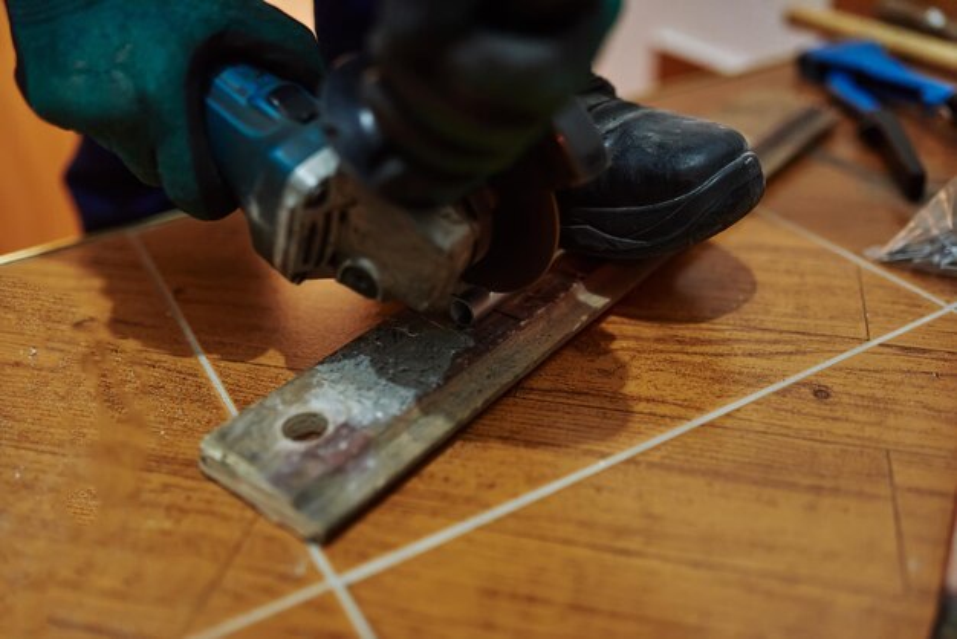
Give me the direct distance from the cutting disc at x=519, y=240 to the black leather boot at x=658, y=182. I need it in inches. Answer: ~5.2 inches
